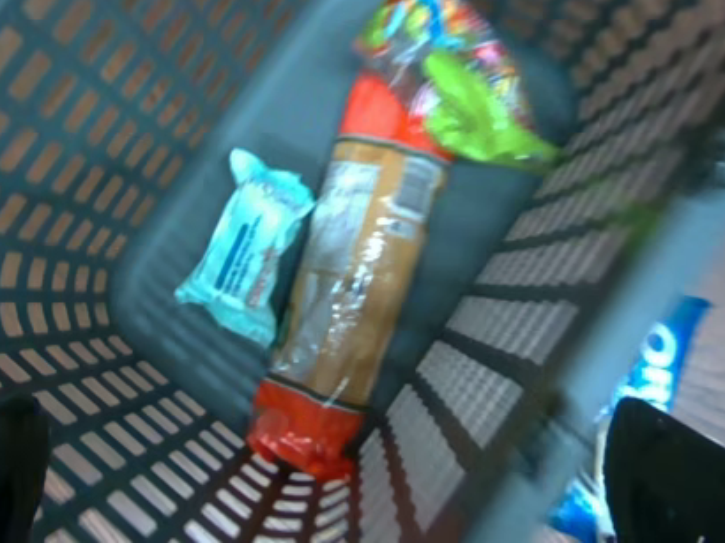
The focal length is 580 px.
Input: A horizontal scan of the image sees the packet at (228,285) before the barcode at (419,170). At which edge, left or right, does the scan finish?
Output: Right.
Input: After a quarter turn counterclockwise, is the packet at (228,285) above or below the barcode?
Output: Below.
Input: A horizontal line sweeps up the photo from the bottom edge. Which of the packet at (228,285) or the barcode does it touch first?
Output: The packet.
